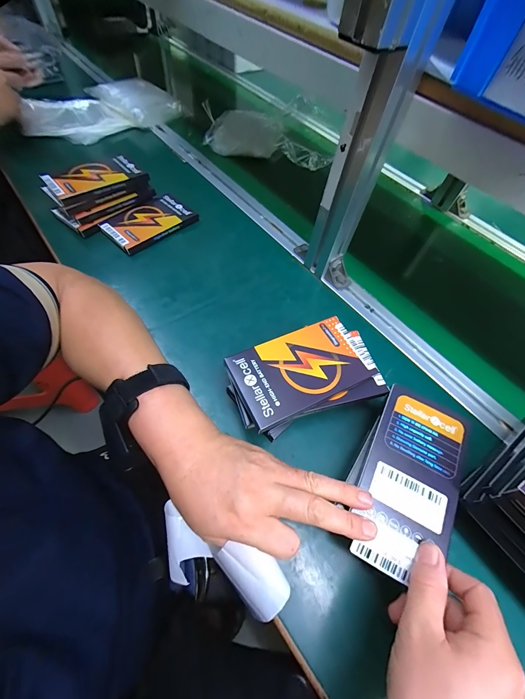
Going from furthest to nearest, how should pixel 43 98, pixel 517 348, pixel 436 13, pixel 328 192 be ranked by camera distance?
pixel 43 98 → pixel 517 348 → pixel 328 192 → pixel 436 13

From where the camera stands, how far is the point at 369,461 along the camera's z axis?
0.250 metres

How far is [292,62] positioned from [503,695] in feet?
2.946

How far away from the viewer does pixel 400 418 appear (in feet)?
0.876

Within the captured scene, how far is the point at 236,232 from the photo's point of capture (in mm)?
466

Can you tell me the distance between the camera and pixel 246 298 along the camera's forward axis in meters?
0.394

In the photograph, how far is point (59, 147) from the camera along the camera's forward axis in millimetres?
559

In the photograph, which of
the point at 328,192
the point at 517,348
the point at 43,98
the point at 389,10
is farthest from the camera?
the point at 43,98

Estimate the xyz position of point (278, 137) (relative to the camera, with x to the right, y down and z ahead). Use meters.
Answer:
(0.032, -0.424, 0.565)

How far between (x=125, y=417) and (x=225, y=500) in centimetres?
11.0

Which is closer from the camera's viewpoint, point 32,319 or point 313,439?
point 32,319

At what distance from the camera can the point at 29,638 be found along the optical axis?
0.177 meters

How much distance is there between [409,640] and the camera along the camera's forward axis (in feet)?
0.573

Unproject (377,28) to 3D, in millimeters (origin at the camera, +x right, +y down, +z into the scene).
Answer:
(81, -226, 198)

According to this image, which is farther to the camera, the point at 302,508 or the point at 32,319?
the point at 32,319

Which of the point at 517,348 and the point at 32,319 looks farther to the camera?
the point at 517,348

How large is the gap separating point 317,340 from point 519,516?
8.10 inches

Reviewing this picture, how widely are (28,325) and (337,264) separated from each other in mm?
367

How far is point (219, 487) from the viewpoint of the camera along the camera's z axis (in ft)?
0.683

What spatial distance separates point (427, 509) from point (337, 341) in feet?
0.536

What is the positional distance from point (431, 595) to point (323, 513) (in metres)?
0.084

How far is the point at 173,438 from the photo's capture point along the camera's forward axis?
0.226m

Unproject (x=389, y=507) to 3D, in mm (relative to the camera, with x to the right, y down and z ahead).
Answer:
(104, 130, 231)
